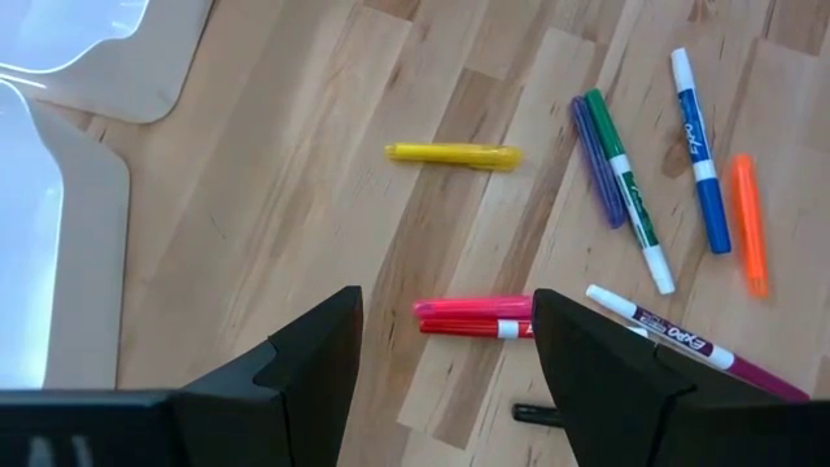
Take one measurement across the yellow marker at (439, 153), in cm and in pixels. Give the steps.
Real size ~ 8.7 cm
Endpoints: (385, 150), (520, 159)
Apparent size = sqrt((520 - 385)**2 + (159 - 150)**2) = 135 px
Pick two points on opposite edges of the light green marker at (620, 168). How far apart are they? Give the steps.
Real size ~ 13.6 cm
Endpoints: (591, 90), (667, 293)
Apparent size = sqrt((667 - 591)**2 + (293 - 90)**2) = 217 px
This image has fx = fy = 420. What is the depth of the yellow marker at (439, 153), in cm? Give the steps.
Distance from the camera = focal length * real size / apparent size = 420 * 8.7 / 135 = 27.1 cm
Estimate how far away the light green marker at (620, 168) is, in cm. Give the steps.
Distance from the camera = focal length * real size / apparent size = 420 * 13.6 / 217 = 26.3 cm
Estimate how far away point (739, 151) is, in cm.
27.2
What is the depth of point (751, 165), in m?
0.26
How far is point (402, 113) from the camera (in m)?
0.28
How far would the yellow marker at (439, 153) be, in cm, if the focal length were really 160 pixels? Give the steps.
Distance from the camera = focal length * real size / apparent size = 160 * 8.7 / 135 = 10.3 cm
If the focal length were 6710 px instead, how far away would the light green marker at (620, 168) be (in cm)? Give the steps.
Distance from the camera = focal length * real size / apparent size = 6710 * 13.6 / 217 = 420.5 cm
